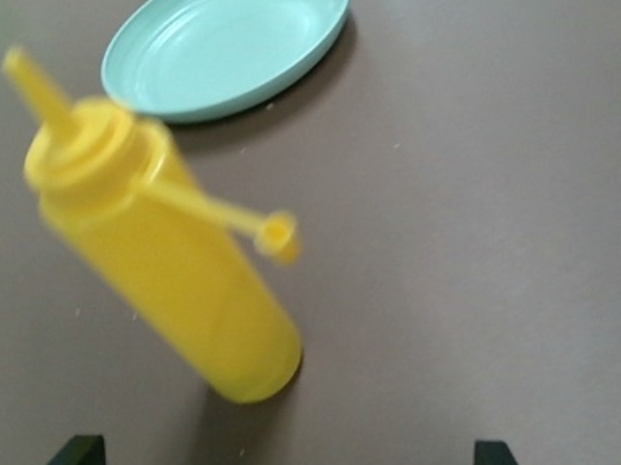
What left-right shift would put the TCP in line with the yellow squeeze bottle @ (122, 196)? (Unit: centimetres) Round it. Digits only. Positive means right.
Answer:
-5
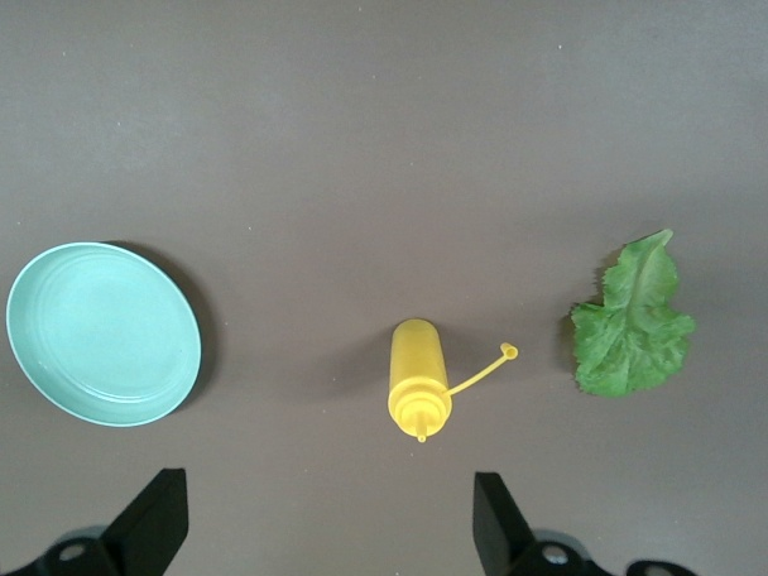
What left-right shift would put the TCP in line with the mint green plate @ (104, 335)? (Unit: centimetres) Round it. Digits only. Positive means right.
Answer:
-26
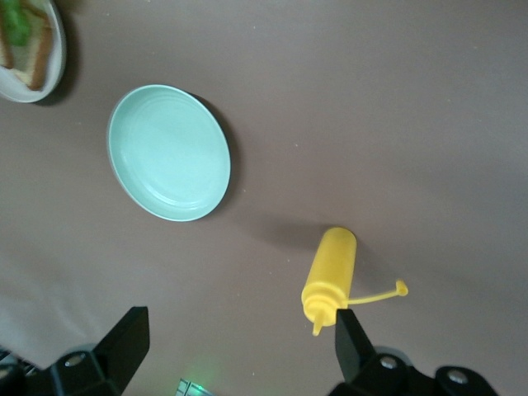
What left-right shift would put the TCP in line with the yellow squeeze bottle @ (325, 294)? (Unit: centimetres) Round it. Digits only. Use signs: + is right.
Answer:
7
